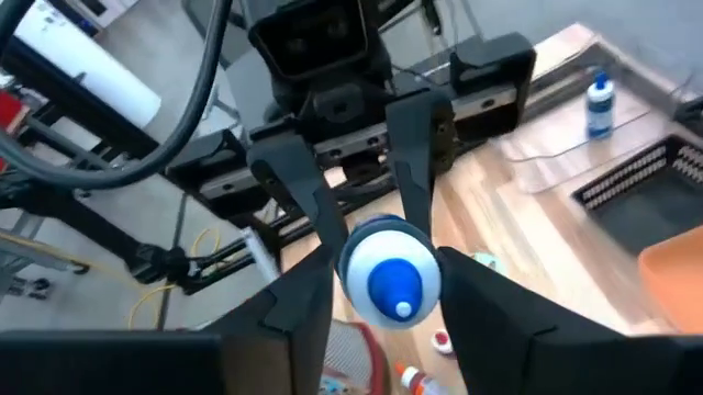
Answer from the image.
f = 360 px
### Scanning the image column by column from left to right, which do you reach first, the bottle @ x=601, y=91 or the blue cap @ x=393, y=278?
the blue cap

### An arrow in the image starts at the blue cap @ x=393, y=278 and ends at the bottle @ x=601, y=91. Ignoring vertical movement, which way does it point, right or left?
right

### If someone wrongly assumed the bottle @ x=601, y=91 and the blue cap @ x=393, y=278 were equally far from the camera, would they overestimate or underestimate how big the bottle @ x=601, y=91 is compared with the blue cap @ x=393, y=278?
underestimate

### Consider two claims. First: the blue cap @ x=393, y=278 is farther from the lens than the bottle @ x=601, y=91. Second: the bottle @ x=601, y=91 is farther from the lens than the blue cap @ x=393, y=278. Which one is correct, the first claim or the second claim?
the second claim

